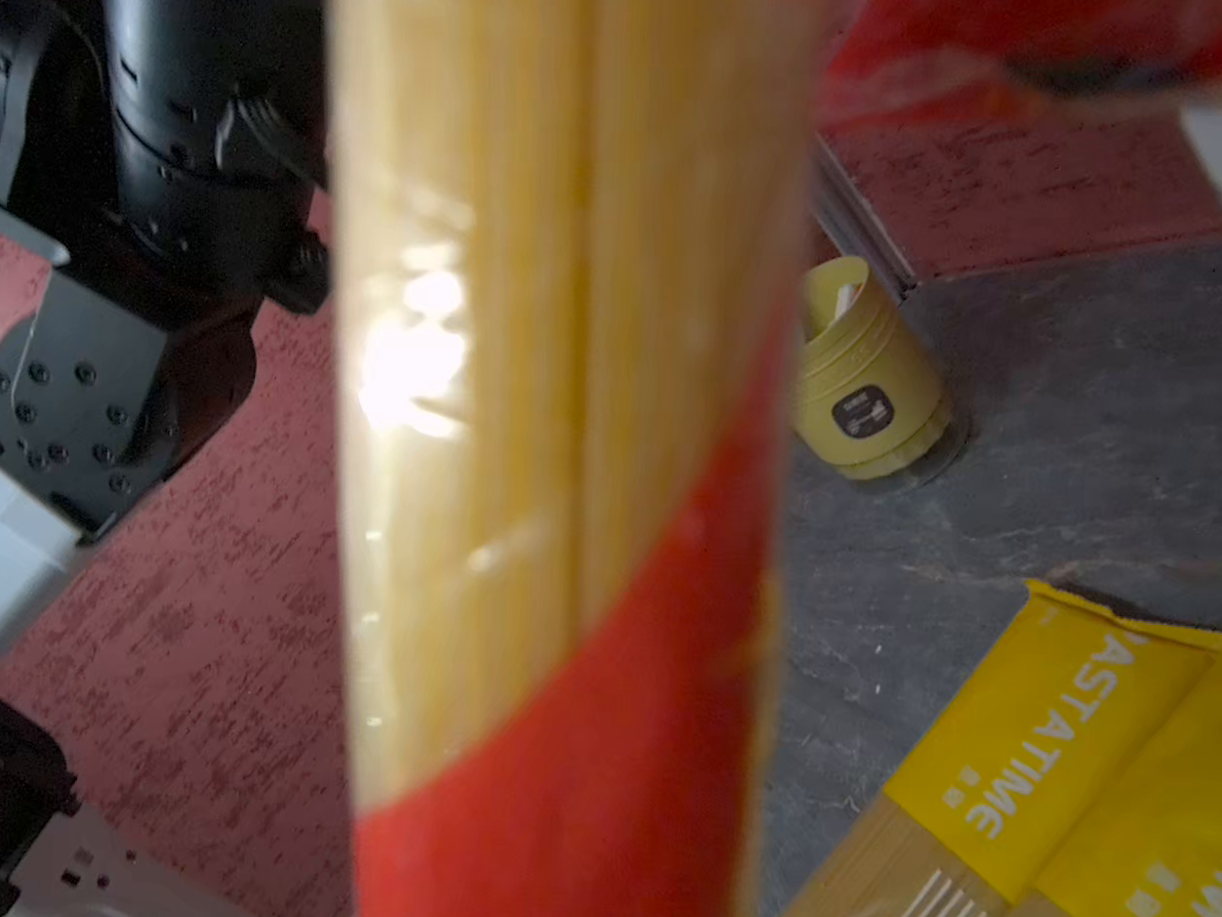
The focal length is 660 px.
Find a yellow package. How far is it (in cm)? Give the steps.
Pixel: (1080, 680)
Edge pixels: (941, 842), (1122, 619)
Apparent size = sqrt((1122 - 941)^2 + (842 - 619)^2) = 287 px
Physical size ≈ 13.9 cm
Depth = focal length * physical size / apparent size = 660 * 13.9 / 287 = 32.0 cm
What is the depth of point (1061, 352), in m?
0.509
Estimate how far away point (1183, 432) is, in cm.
39.8
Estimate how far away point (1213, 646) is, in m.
0.307
